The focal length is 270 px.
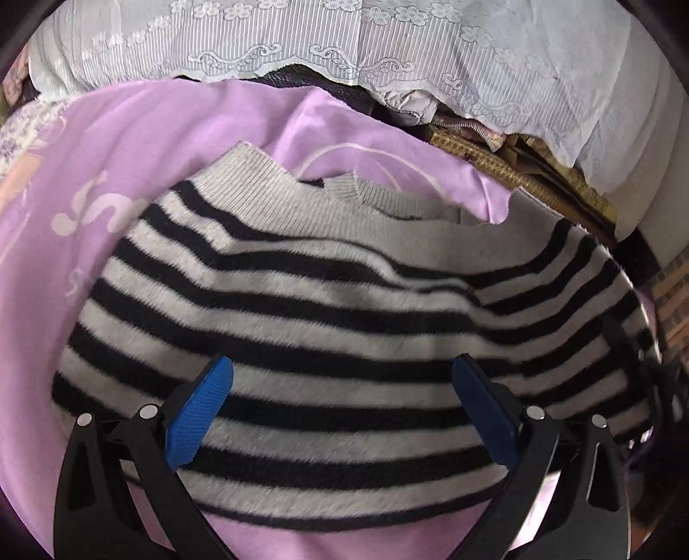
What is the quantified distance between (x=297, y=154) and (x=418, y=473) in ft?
0.912

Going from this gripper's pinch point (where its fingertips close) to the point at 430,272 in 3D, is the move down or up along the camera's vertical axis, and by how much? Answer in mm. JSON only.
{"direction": "up", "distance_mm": 43}

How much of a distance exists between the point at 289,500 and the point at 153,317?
11.4cm

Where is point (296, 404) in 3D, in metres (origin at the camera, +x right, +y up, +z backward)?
(-0.023, -0.056, -0.113)

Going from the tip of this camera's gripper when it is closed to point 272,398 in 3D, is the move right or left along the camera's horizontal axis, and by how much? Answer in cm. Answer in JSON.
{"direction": "left", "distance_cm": 3.3}

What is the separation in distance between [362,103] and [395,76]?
9.6cm

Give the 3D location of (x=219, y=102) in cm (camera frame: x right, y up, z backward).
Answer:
(-16.2, 23.4, -25.4)

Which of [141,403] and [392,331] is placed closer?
[141,403]

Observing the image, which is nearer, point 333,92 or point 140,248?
point 140,248

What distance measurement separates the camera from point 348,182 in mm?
235

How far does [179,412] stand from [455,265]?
0.204 m

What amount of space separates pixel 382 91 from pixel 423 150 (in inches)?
6.91

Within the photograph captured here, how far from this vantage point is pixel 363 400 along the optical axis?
0.398ft

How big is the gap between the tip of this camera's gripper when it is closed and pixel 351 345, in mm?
10

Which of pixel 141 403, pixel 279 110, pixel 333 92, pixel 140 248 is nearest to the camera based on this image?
pixel 141 403

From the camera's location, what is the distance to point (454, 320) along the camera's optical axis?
0.151 m

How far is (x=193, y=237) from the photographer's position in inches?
5.67

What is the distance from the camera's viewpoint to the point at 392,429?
11.3 cm

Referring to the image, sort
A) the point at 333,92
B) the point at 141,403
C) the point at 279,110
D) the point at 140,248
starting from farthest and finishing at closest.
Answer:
the point at 333,92
the point at 279,110
the point at 140,248
the point at 141,403

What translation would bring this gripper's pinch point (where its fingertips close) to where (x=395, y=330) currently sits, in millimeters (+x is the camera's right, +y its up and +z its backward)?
(29, 8, -17)

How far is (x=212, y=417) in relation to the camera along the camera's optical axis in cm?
8.4

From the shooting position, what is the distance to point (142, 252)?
4.77 inches

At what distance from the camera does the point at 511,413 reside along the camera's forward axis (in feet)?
0.221

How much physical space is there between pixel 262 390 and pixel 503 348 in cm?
15.0

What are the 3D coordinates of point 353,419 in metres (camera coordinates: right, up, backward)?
(0.004, -0.064, -0.114)

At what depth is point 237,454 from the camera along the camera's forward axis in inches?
3.64
